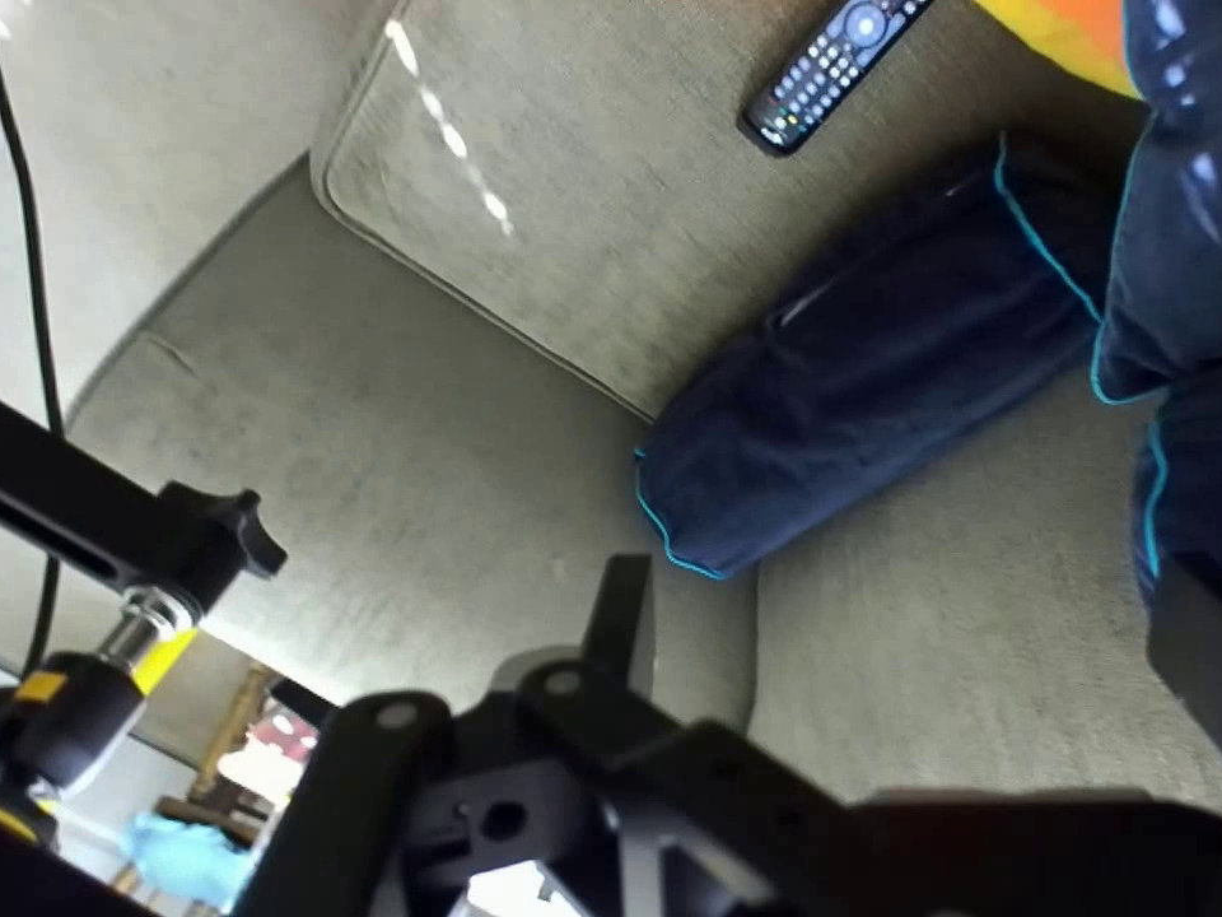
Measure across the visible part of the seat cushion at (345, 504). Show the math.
True span ≈ 33.0 cm
Edge pixels: (237, 646), (486, 320)
Apparent span = sqrt((486 - 237)^2 + (646 - 320)^2) = 410 px
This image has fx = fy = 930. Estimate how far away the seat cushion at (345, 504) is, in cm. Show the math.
Distance from the camera = focal length * true span / apparent span = 930 * 33.0 / 410 = 74.9 cm
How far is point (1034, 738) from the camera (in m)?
0.608
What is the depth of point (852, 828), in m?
0.084
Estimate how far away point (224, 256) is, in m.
0.733
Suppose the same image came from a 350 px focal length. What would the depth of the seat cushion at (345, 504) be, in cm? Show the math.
Distance from the camera = focal length * true span / apparent span = 350 * 33.0 / 410 = 28.2 cm
